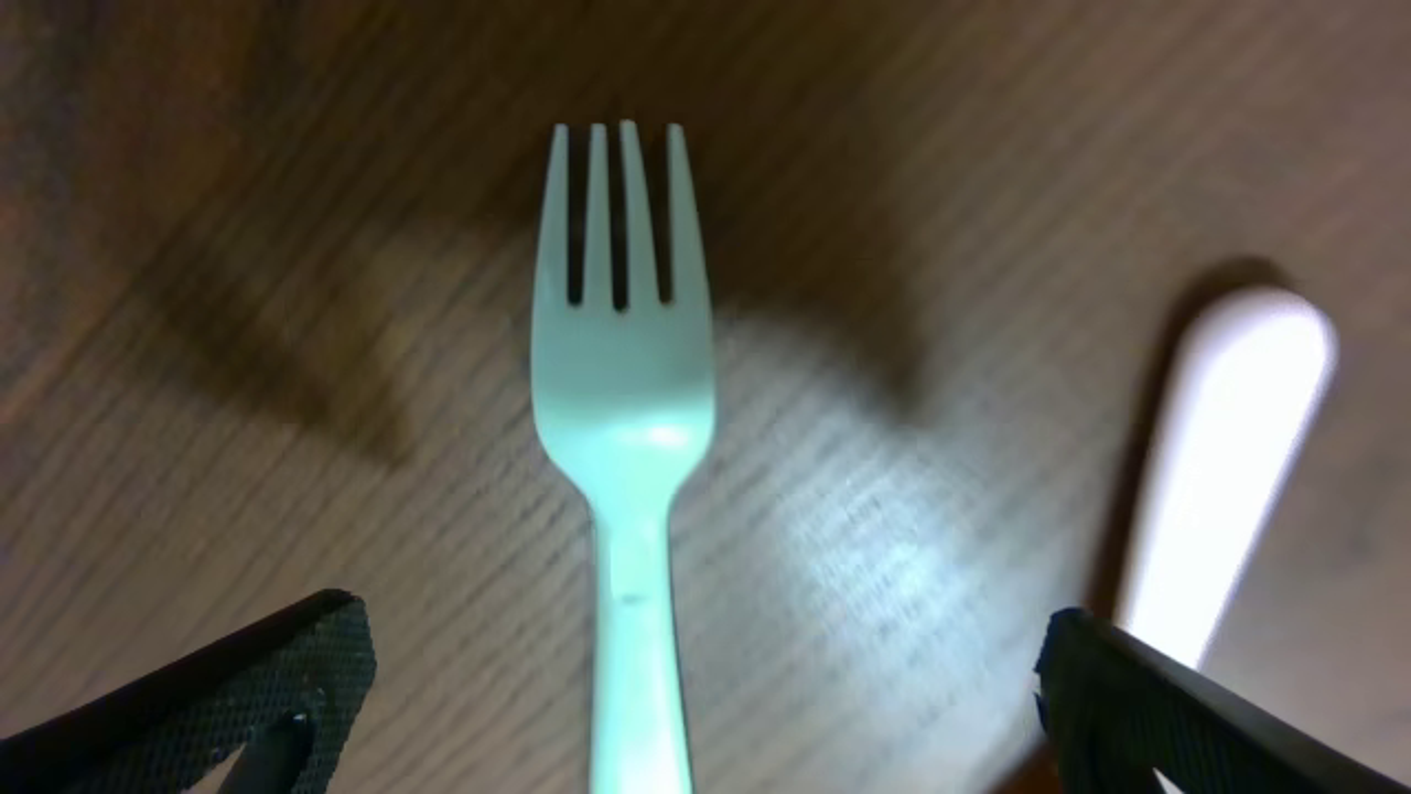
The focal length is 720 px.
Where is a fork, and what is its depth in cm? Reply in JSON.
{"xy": [620, 360], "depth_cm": 10.0}
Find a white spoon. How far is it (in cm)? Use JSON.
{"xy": [1257, 353], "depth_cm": 10.9}
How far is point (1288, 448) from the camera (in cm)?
11.6
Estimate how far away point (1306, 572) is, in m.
0.13
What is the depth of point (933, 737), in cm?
14.3
